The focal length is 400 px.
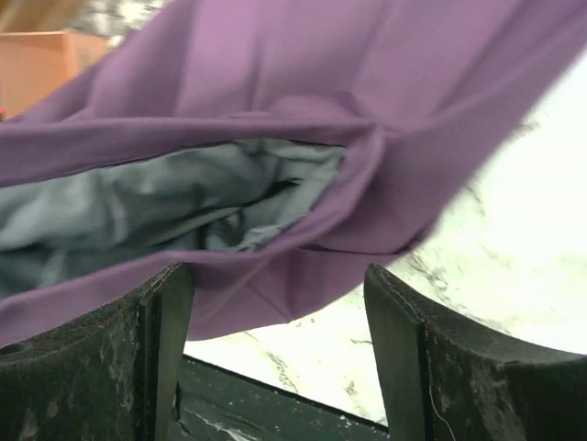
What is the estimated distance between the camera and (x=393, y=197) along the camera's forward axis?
213 mm

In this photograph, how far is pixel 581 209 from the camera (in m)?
0.19

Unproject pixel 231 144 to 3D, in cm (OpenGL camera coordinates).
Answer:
(-2.9, 3.5, -18.6)

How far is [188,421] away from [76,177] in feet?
1.19

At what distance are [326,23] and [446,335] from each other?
0.662 feet

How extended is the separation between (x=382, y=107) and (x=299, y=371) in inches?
8.65

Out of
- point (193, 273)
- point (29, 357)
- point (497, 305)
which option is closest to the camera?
point (29, 357)

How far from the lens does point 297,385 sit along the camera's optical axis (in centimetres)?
33.2

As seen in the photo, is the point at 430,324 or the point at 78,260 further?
the point at 78,260

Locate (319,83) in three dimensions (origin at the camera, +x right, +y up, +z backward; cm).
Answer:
(1.6, 8.2, -23.9)

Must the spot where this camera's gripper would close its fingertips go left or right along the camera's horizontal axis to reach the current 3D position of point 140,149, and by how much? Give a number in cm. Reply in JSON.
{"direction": "left", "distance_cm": 6.0}

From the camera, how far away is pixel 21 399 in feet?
0.18

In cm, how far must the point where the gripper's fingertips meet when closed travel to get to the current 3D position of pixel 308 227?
2.9

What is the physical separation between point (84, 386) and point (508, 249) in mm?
212

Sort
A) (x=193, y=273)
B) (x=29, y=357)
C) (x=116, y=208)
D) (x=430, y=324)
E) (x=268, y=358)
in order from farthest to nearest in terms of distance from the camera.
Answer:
1. (x=268, y=358)
2. (x=116, y=208)
3. (x=193, y=273)
4. (x=430, y=324)
5. (x=29, y=357)

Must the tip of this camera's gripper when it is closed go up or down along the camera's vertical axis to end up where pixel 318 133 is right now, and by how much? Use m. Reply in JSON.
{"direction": "up", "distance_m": 0.059}

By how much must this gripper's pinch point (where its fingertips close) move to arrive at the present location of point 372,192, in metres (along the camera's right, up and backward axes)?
(0.049, 0.035, -0.065)

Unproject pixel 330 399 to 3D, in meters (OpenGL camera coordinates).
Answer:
(0.029, -0.141, -0.312)

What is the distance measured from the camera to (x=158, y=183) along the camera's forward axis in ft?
0.60

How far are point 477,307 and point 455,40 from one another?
0.481ft

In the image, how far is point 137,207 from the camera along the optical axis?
189 mm

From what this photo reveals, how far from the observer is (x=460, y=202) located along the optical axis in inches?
8.92

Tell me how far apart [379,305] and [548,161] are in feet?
0.45

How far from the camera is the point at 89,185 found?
0.17 m

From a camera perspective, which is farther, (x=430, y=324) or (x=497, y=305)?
(x=497, y=305)

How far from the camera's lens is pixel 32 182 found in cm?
17.1

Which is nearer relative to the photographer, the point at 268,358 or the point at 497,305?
the point at 497,305
